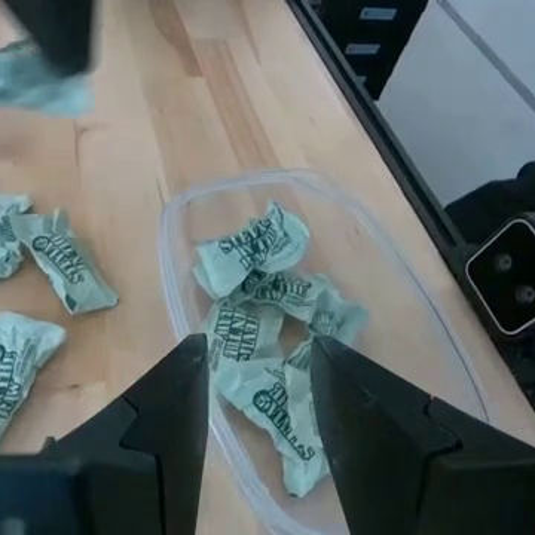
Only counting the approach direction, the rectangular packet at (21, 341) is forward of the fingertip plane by 0.074 m.
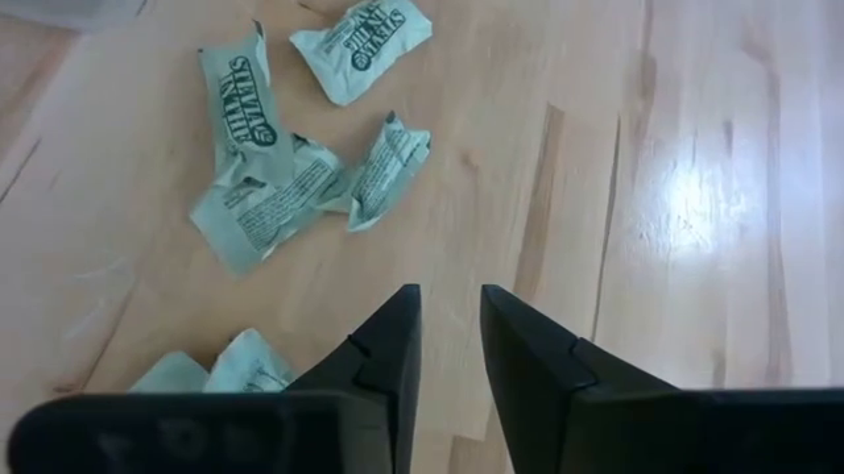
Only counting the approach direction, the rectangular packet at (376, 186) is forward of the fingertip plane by 0.053 m.
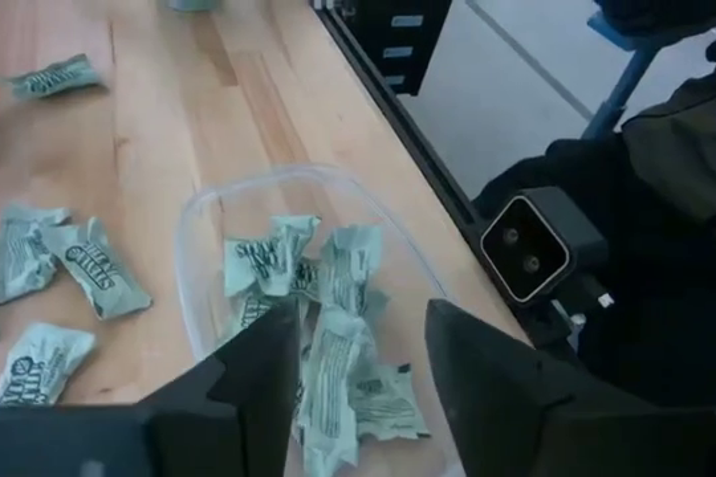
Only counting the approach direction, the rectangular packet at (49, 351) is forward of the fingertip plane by 0.052 m.
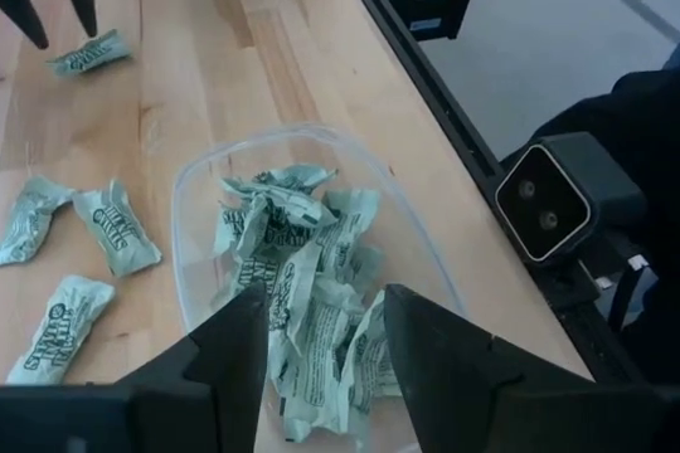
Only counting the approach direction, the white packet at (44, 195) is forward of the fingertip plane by 0.128 m.
